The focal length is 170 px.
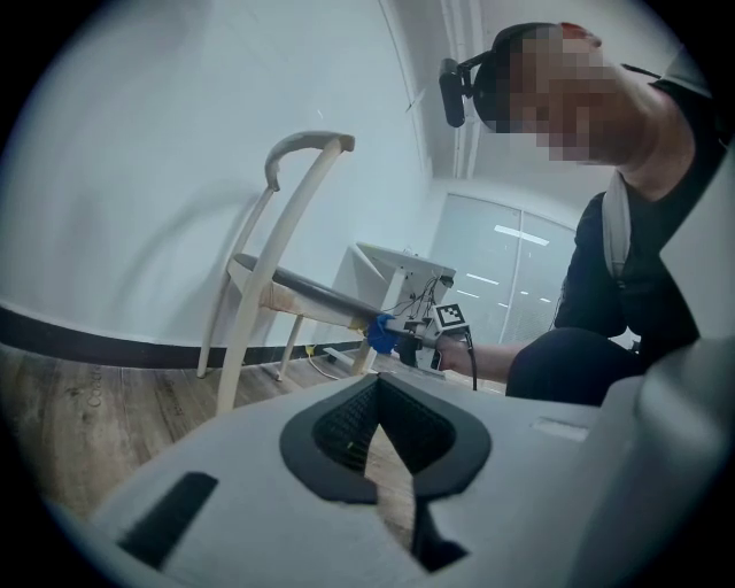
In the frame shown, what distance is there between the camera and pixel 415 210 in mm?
1911

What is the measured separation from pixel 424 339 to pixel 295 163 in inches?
28.66

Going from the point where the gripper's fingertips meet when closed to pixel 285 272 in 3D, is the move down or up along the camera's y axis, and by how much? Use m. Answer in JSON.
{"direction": "up", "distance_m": 0.082}

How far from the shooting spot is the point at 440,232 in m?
2.094

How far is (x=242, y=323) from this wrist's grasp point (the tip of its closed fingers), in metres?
0.208

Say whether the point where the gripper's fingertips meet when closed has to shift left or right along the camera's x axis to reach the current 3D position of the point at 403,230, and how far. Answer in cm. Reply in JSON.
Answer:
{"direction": "right", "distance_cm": 33.7}

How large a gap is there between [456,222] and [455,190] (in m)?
0.557

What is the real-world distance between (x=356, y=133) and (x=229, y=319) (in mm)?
1048

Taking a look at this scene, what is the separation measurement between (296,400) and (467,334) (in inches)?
13.52

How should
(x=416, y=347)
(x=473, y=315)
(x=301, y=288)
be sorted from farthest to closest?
(x=473, y=315) → (x=416, y=347) → (x=301, y=288)

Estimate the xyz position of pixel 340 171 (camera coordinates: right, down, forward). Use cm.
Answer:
(-14.9, -59.2, 74.8)

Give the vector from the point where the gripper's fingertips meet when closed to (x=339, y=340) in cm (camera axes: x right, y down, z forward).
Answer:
(-24.3, 31.1, 114.8)

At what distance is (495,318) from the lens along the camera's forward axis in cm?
171.4

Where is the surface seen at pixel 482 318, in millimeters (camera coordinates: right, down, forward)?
(1273, 306, 1765)

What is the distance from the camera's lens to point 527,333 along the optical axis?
1549mm

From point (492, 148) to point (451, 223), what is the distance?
142.5 cm

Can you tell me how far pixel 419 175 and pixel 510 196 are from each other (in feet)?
4.577

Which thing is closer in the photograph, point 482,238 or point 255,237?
point 255,237

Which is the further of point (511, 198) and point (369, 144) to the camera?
point (511, 198)

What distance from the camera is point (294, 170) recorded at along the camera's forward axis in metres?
0.545

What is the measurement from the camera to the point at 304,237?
708 millimetres

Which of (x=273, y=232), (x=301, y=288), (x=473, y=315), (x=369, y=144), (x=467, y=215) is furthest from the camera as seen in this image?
(x=467, y=215)

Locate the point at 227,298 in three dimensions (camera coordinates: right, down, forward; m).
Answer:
(-0.477, 0.021, 0.484)

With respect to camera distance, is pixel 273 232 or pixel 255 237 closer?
pixel 273 232

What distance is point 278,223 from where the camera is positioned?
0.218 meters

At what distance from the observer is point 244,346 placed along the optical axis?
0.687 ft

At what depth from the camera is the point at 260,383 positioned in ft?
1.771
